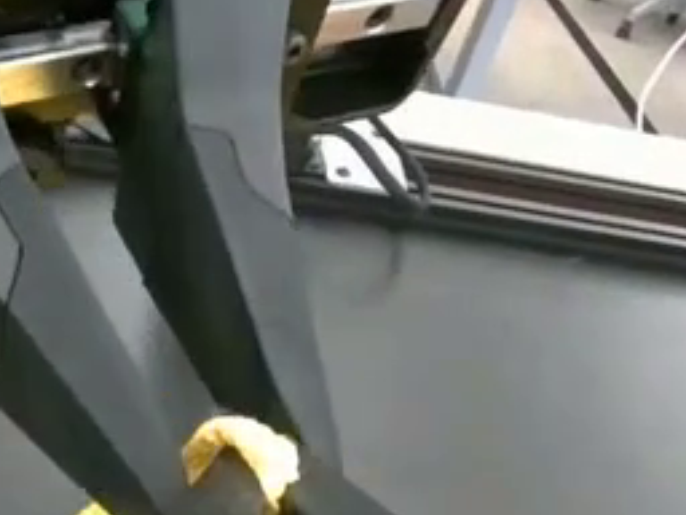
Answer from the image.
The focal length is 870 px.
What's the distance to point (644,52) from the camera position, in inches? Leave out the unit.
132.5
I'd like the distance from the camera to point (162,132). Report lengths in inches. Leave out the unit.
5.1
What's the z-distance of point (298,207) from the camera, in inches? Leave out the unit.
20.8
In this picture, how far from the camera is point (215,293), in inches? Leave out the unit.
4.7
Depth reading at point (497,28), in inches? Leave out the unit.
97.6
